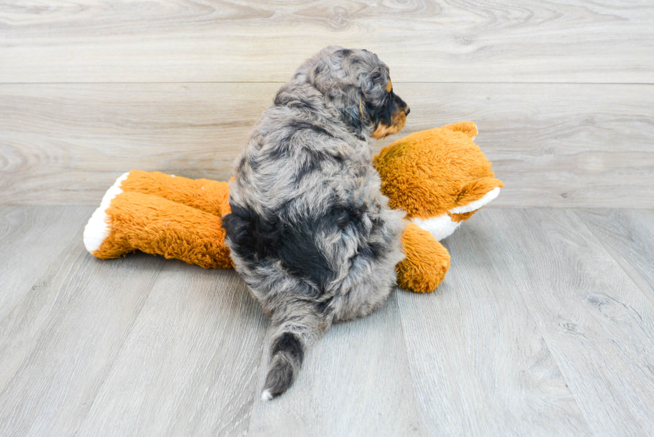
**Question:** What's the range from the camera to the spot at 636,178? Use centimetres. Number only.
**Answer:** 92.2

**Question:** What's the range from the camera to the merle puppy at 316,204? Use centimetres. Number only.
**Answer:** 62.9

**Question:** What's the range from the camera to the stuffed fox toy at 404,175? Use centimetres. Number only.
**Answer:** 73.9

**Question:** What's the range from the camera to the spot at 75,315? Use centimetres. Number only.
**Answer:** 70.5

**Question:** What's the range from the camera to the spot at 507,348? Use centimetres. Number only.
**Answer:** 65.7

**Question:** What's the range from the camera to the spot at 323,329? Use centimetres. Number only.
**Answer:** 65.5

